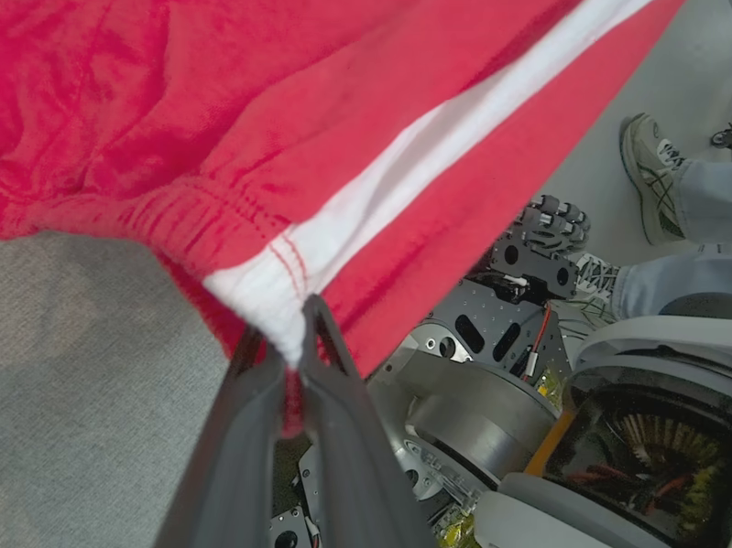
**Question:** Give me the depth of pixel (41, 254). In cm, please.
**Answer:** 15.3 centimeters

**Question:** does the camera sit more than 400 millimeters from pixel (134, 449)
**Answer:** nope

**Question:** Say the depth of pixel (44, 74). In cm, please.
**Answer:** 13.3 centimeters

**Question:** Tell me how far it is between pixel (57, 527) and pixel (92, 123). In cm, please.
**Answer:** 16.0 centimeters

